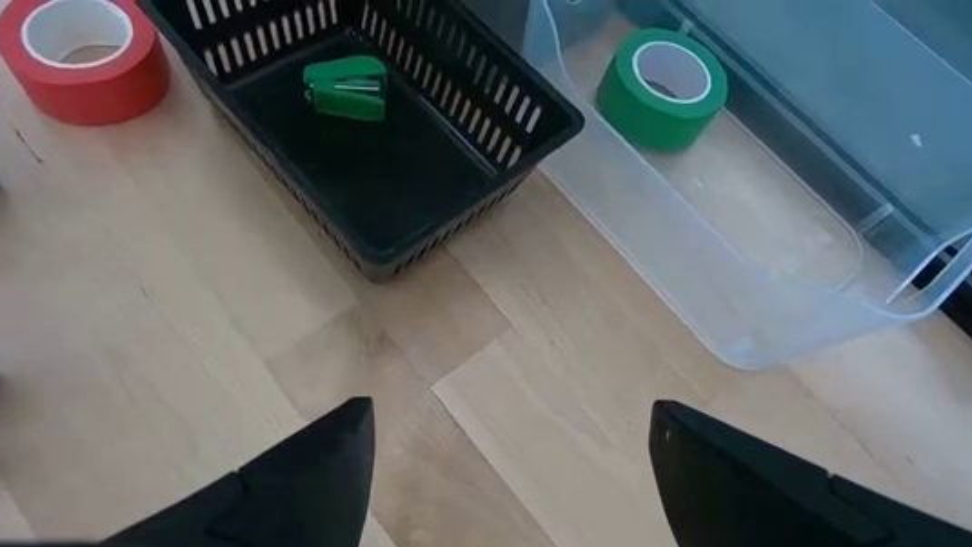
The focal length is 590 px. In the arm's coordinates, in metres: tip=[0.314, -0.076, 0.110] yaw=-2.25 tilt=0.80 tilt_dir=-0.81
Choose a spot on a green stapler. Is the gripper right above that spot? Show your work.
Green stapler: pixel (346, 86)
Spot straight below the gripper: (443, 511)
Offset right in the image ~ -0.053 m
Offset up in the image ~ 0.188 m
Image right, in the arm's axes = (cos(yaw), sin(yaw)) = (cos(-2.25), sin(-2.25)) = (-0.628, -0.778)
Image up, in the arm's axes = (-sin(yaw), cos(yaw)) = (0.778, -0.628)
Move = offset right * image right + offset up * image up = -0.053 * (-0.628, -0.778) + 0.188 * (0.778, -0.628) = (0.180, -0.077) m
Goal = tip + move = (0.314, -0.076) + (0.180, -0.077) = (0.494, -0.153) m
Distance to move = sqrt(0.180**2 + (-0.077)**2) = 0.196 m
Lined up (within 0.02 m)? 0.196 >= 0.02, so no
